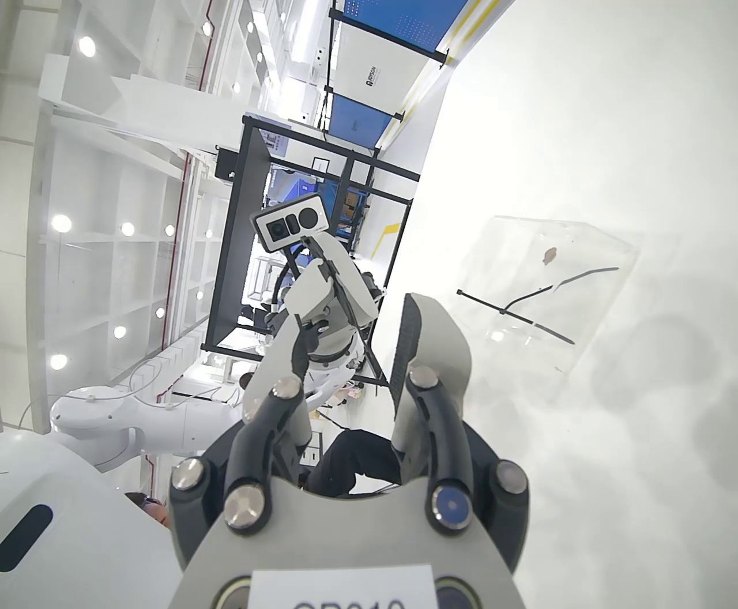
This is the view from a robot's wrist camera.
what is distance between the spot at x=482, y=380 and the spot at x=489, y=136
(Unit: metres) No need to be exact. about 0.30 m
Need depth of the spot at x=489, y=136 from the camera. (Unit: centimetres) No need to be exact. about 36 cm
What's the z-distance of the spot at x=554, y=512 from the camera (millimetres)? about 169 mm
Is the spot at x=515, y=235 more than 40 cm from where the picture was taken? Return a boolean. false
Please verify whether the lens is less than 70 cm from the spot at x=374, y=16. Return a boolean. false
